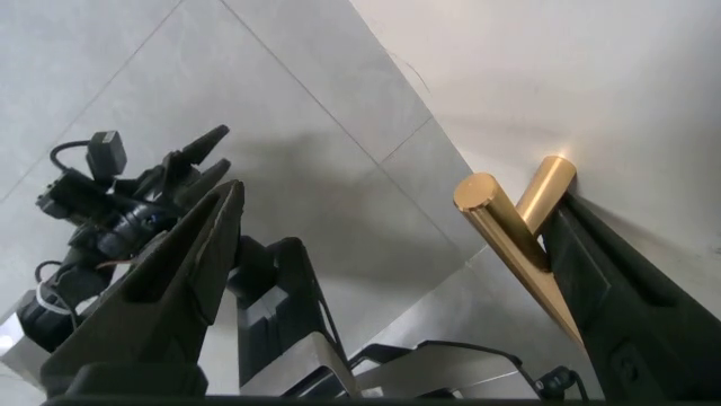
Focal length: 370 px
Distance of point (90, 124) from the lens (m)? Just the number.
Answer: 0.658
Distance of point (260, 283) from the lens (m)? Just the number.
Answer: 0.717
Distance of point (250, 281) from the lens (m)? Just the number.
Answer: 0.713
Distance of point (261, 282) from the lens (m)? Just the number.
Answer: 0.718
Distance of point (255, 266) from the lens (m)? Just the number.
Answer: 0.715
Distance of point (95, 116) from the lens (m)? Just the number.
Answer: 0.657
